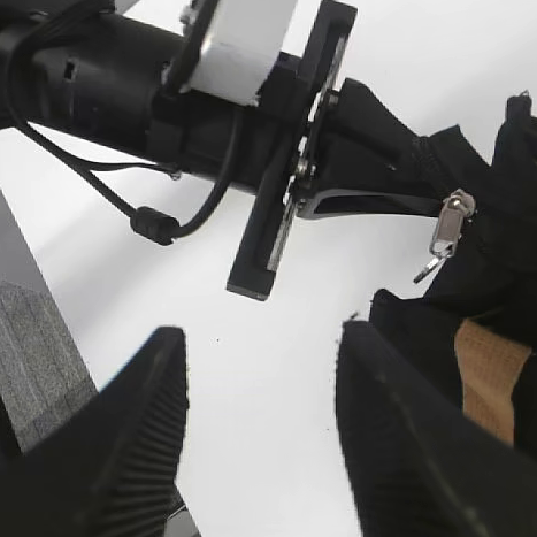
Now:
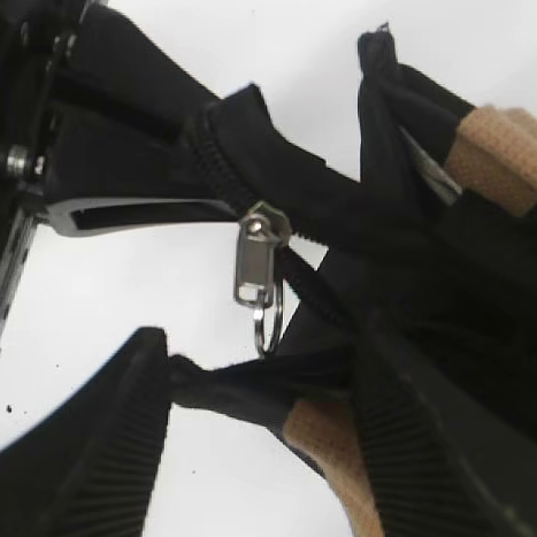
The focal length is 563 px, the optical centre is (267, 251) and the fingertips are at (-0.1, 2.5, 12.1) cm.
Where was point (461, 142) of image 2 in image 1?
out of view
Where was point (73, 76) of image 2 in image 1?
[337, 119]
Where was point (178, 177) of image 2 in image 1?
[400, 177]
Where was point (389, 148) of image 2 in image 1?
[524, 168]
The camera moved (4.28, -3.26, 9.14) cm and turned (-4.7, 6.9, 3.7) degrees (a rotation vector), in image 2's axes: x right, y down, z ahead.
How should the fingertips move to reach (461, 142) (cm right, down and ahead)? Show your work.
Same point in image 1: out of view, so can't triangulate
Depth ≈ 14.5 cm
Right of the camera = (x - centre x) · depth / focal length = (461 - 267) · 14.5 / 563 = 5.0 cm
Down from the camera = (y - centre y) · depth / focal length = (142 - 251) · 14.5 / 563 = -2.8 cm
From the fingertips = (right, down, depth) - fingertips = (5.0, -2.8, 14.5) - (-0.1, 2.5, 12.1) = (5.1, -5.3, 2.4) cm
Is that point where the fingertips would close? no
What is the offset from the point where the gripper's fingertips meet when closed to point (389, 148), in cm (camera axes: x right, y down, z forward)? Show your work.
Same point in image 1: (524, 168)
Lens distortion: small
Corrected for the turn = (524, 168) rotated by (4.7, -6.9, -3.7) degrees = (442, 111)
Parallax in x = 442 - 389 = 53 px
Pixels from centre = 442 - 267 = 175 px
Depth = (focal length · move right - pixels from centre · move ahead) / parallax = (563 · 4.28 - 175 · 9.14) / 53 = (2409.64 - 1599.5) / 53 = 810.14 / 53 = 15.3 cm
Right of the camera = (x - centre x) · depth / focal length = (389 - 267) · 15.3 / 563 = 3.3 cm
Down from the camera = (y - centre y) · depth / focal length = (148 - 251) · 15.3 / 563 = -2.8 cm
From the fingertips = (right, down, depth) - fingertips = (3.3, -2.8, 15.3) - (-0.1, 2.5, 12.1) = (3.4, -5.3, 3.2) cm
Is that point where the fingertips would close? no
